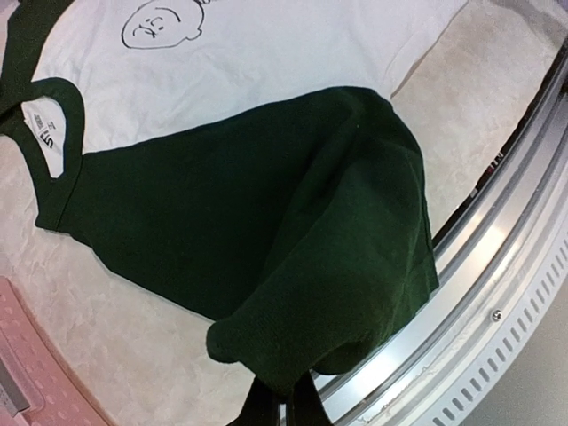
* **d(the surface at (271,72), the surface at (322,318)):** 21.1 cm.
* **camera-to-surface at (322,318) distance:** 9.3 cm.
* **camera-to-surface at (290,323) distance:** 8.9 cm.
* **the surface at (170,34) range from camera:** 25.2 cm.
